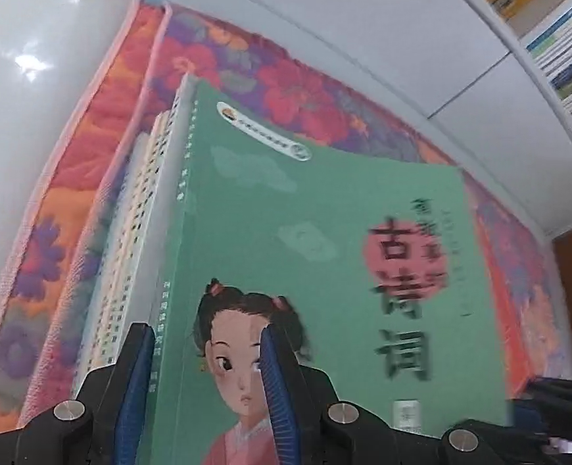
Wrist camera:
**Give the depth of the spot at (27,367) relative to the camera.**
Roughly 141 mm.

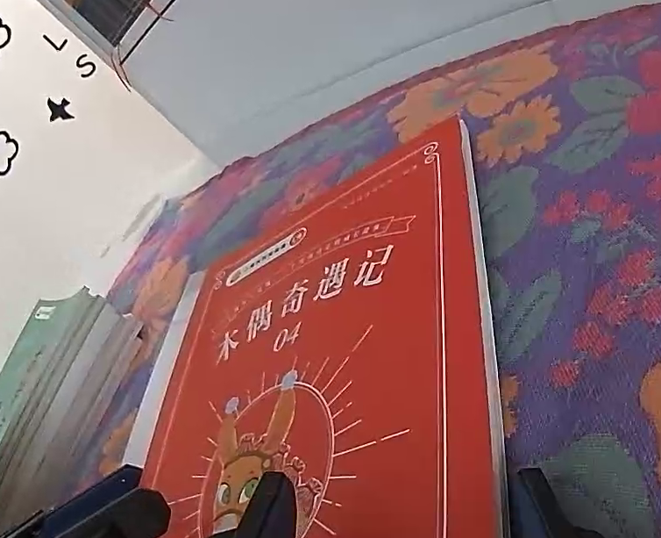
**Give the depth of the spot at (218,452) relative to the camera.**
Roughly 211 mm.

